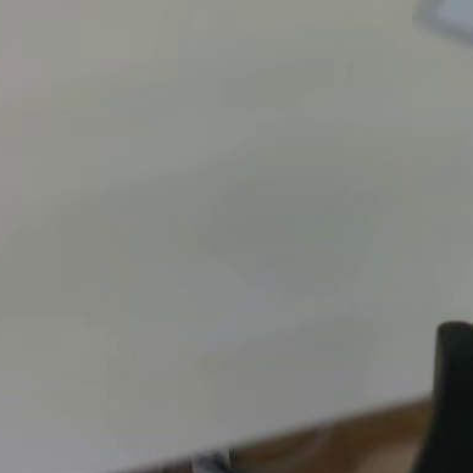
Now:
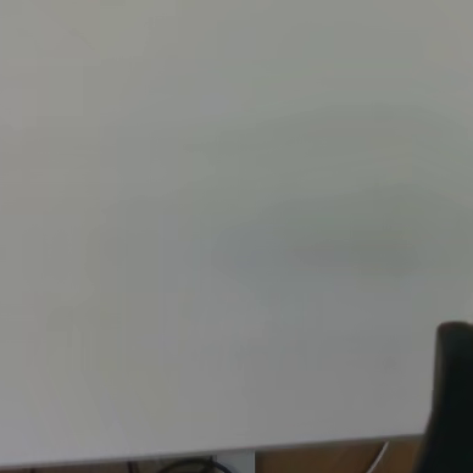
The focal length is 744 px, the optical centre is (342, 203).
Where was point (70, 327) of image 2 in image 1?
[14, 363]
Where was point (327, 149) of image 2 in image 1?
[240, 146]
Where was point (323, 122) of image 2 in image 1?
[232, 119]
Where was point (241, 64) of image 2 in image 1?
[140, 69]
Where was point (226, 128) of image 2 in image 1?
[136, 139]
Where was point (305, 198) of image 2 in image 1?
[226, 198]
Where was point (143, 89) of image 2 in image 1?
[43, 110]
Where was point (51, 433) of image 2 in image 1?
[16, 469]
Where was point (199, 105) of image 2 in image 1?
[104, 119]
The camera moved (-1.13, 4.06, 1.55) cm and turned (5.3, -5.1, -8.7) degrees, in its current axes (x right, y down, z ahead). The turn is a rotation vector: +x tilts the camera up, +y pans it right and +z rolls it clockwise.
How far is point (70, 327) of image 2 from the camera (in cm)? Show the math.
Same point in image 1: (14, 363)
Lens distortion: small
Corrected for the turn = (14, 363) rotated by (-5.3, 5.1, 8.7) degrees = (59, 383)
Parallax in y = 383 − 327 = 56 px
Pixels from centre = 383 − 203 = 180 px
Depth = (focal length × move down − pixels from centre × move ahead) ÷ parallax = (744 × 4.06 − 180 × 1.55) ÷ 56 = (3020.64 − 279) ÷ 56 = 2741.64 ÷ 56 = 49.0 cm
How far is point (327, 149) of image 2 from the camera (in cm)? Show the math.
Same point in image 1: (240, 146)
Lens distortion: small
Corrected for the turn = (240, 146) rotated by (-5.3, 5.1, 8.7) degrees = (311, 205)
Parallax in y = 205 − 149 = 56 px
Pixels from centre = 205 − 203 = 2 px
Depth = (focal length × move down − pixels from centre × move ahead) ÷ parallax = (744 × 4.06 − 2 × 1.55) ÷ 56 = (3020.64 − 3.1) ÷ 56 = 3017.54 ÷ 56 = 53.9 cm
